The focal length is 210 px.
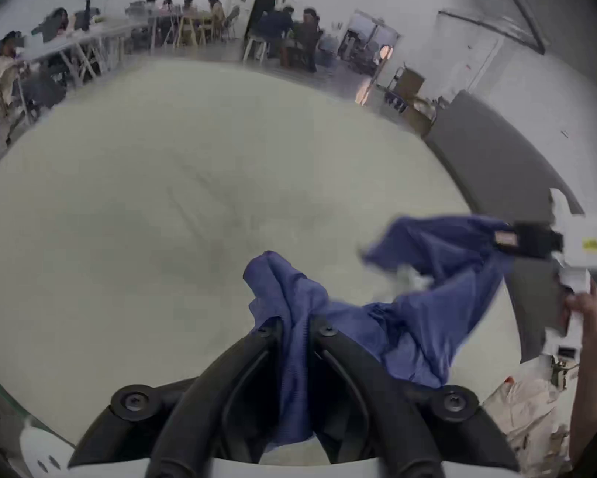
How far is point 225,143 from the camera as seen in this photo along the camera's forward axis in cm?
45.1

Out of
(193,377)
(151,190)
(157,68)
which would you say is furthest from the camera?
(157,68)

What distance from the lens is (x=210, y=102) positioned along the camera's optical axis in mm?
539

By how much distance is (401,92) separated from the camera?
3915 millimetres

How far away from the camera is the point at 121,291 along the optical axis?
0.22 metres

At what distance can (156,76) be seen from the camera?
1.820 ft

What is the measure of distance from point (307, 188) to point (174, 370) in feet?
1.38

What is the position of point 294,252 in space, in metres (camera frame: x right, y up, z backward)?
(-0.007, -0.024, -0.362)

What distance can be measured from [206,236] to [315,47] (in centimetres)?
420.5

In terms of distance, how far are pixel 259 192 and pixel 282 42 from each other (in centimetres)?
397.1

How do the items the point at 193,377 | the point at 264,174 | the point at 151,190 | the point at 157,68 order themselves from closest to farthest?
the point at 193,377
the point at 151,190
the point at 264,174
the point at 157,68

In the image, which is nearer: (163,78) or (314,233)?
(314,233)

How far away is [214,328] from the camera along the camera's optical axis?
0.25m

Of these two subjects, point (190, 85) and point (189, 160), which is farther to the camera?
point (190, 85)

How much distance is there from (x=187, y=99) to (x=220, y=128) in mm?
221

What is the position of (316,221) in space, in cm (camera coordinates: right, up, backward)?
(3.6, 3.5, -41.9)

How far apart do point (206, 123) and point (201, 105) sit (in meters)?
0.13

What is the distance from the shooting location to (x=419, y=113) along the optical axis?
11.171 feet

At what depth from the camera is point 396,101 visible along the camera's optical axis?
4.21m

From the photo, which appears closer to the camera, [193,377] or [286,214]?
[193,377]

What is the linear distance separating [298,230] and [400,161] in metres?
0.66

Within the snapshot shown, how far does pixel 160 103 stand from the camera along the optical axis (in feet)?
1.51

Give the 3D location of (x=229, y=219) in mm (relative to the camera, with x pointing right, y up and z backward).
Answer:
(-119, 33, -349)
